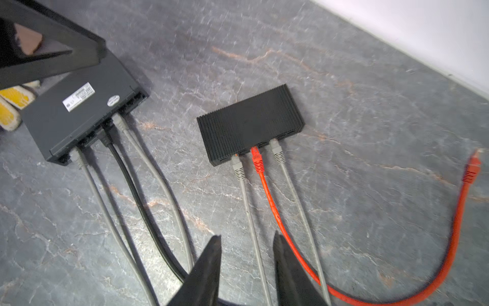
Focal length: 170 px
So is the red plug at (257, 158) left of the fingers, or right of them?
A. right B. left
A

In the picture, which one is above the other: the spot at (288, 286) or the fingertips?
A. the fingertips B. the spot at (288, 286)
A

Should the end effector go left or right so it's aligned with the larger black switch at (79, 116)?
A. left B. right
A

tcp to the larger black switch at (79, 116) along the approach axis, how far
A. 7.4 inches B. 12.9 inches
A

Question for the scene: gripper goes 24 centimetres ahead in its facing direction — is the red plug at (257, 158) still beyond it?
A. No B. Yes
A

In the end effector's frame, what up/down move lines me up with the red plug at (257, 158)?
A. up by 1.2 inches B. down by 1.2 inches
B

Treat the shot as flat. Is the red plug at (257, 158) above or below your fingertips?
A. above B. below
A

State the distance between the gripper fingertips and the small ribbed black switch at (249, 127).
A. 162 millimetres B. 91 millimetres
A

